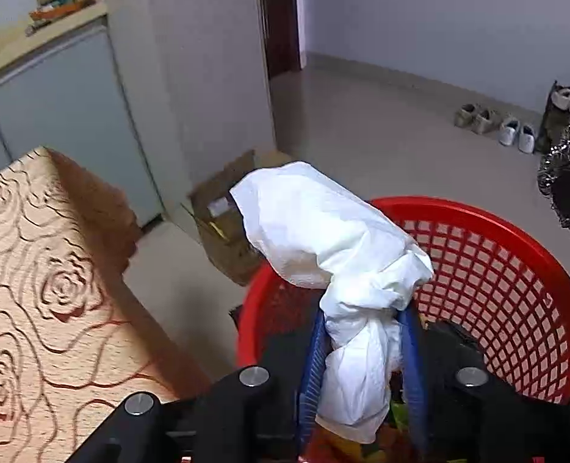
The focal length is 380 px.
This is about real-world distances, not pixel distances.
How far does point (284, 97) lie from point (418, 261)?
1968mm

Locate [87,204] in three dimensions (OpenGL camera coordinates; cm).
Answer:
(-28.5, 3.5, -48.4)

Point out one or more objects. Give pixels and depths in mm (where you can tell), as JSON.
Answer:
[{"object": "red mesh basket", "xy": [512, 274]}, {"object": "crumpled white tissue", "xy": [342, 249], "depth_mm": 109}]

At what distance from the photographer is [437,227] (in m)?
0.258

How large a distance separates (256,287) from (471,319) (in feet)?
0.585

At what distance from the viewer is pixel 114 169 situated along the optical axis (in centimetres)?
107.0

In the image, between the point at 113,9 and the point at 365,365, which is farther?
the point at 113,9

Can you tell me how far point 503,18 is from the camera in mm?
1273

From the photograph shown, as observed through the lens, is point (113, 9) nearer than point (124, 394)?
No

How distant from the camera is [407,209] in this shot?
0.256 meters

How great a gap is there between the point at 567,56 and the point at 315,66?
1.504m

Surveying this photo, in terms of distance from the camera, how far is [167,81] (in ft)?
2.587

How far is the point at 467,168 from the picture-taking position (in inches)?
52.18

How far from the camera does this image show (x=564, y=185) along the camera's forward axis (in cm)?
10.2

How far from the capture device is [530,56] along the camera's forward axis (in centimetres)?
128.9

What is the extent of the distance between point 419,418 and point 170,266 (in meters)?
1.168

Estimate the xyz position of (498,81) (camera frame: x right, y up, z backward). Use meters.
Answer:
(0.998, 0.726, -1.485)

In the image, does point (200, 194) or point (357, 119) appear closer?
point (200, 194)
